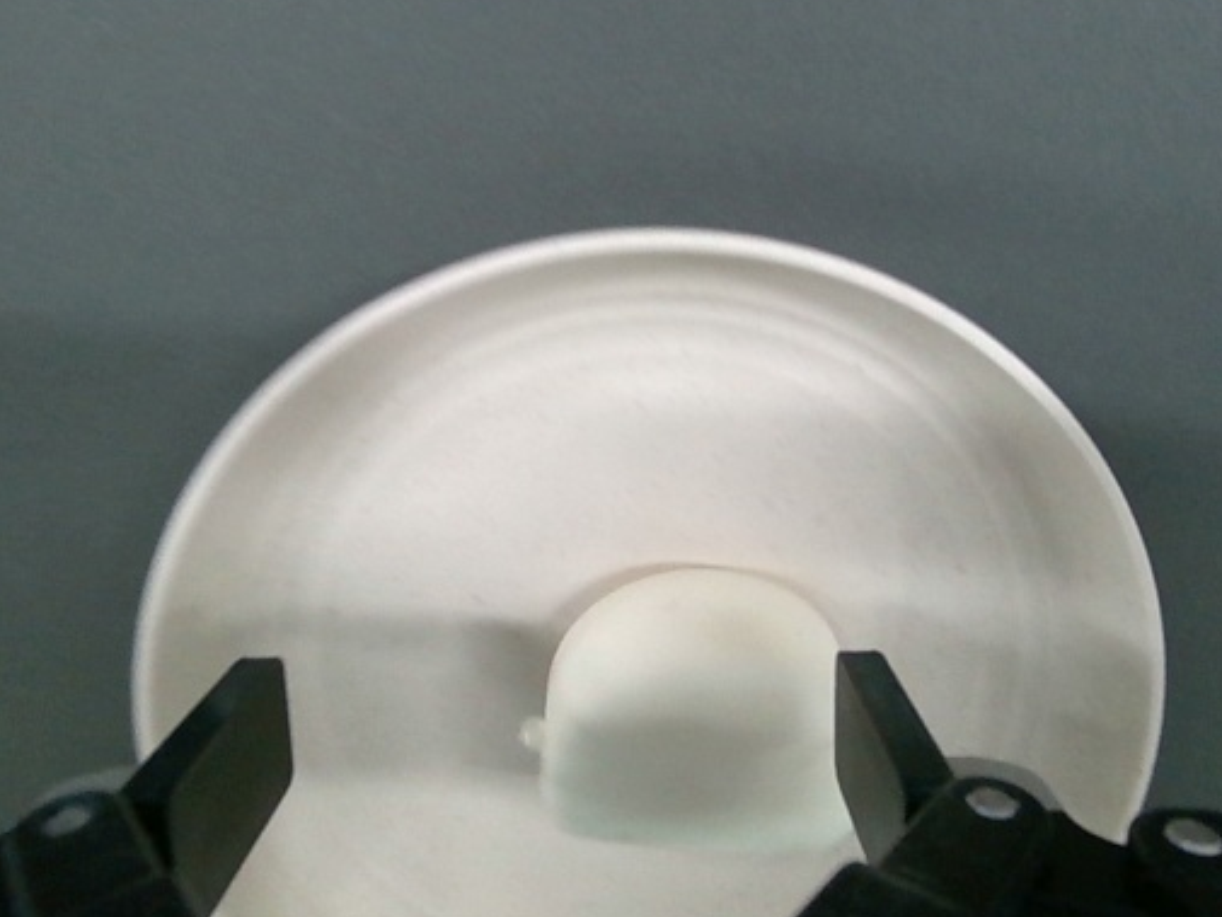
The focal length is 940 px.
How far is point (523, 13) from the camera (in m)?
0.172
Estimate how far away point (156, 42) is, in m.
0.173
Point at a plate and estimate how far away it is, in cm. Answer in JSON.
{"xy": [569, 400], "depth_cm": 18.5}
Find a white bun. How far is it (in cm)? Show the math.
Pixel: (690, 719)
Edge pixels: (688, 569), (688, 845)
Span in the image = 845 - 569 = 276 px
True span ≈ 5.4 cm
Depth = focal length · true span / span in the image = 940 · 5.4 / 276 = 18.4 cm
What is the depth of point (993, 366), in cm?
16.7
